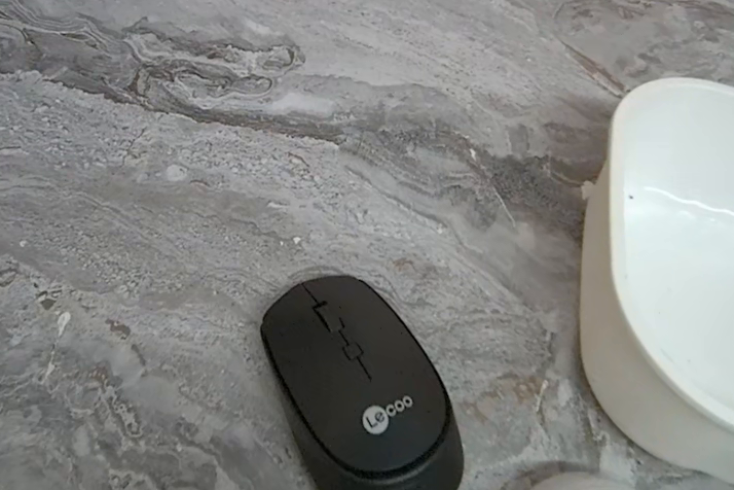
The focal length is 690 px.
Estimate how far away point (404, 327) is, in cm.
27.5
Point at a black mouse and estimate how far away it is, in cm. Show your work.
Location: (369, 406)
Edge pixels: (291, 430), (437, 372)
Apparent size = √((437 − 291)² + (430 − 372)²) = 157 px
Real size ≈ 5.7 cm
Distance from the camera = focal length × real size / apparent size = 690 × 5.7 / 157 = 25.1 cm
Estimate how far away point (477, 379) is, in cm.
28.8
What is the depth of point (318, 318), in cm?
27.6
